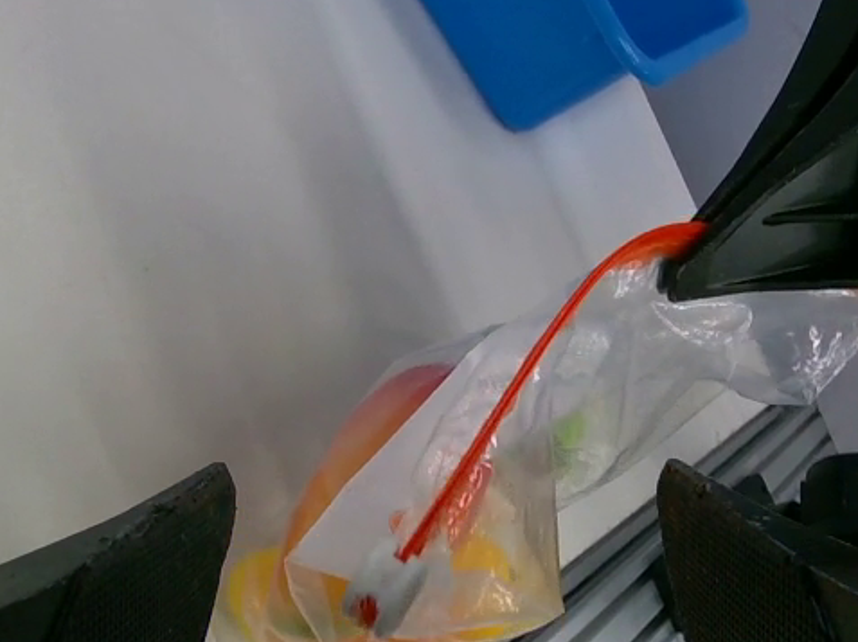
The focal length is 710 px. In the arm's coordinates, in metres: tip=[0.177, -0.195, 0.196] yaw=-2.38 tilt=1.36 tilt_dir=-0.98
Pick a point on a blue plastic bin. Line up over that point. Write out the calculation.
Blue plastic bin: pixel (544, 31)
Spot straight below the gripper: (149, 590)
Offset right in the picture ≈ 0.172 m
Offset up in the picture ≈ 0.376 m
Picture right, in the arm's axes = (cos(yaw), sin(yaw)) = (cos(-2.38), sin(-2.38)) = (-0.724, -0.690)
Picture up, in the arm's axes = (-sin(yaw), cos(yaw)) = (0.690, -0.724)
Move = offset right × picture right + offset up × picture up = 0.172 × (-0.724, -0.690) + 0.376 × (0.690, -0.724) = (0.135, -0.391) m
New position = tip + move = (0.177, -0.195) + (0.135, -0.391) = (0.312, -0.586) m
Distance to move = √(0.135² + (-0.391)²) = 0.414 m
Lined up before moving (within 0.02 m)? 0.414 ≥ 0.02, so no
